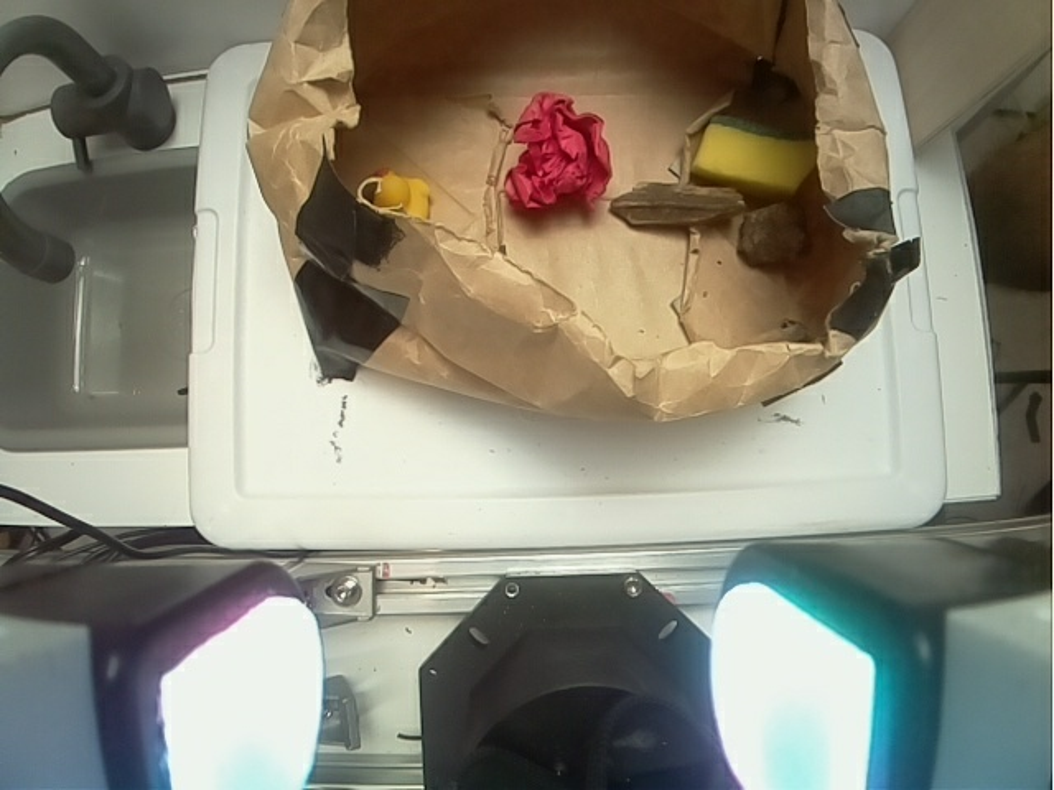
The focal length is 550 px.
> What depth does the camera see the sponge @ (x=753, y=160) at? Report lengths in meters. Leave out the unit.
0.266
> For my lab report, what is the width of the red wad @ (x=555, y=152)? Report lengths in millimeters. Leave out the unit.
44
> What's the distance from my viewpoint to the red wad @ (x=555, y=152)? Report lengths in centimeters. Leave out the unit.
26.8
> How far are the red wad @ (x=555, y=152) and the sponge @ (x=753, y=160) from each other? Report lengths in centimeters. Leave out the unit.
10.0
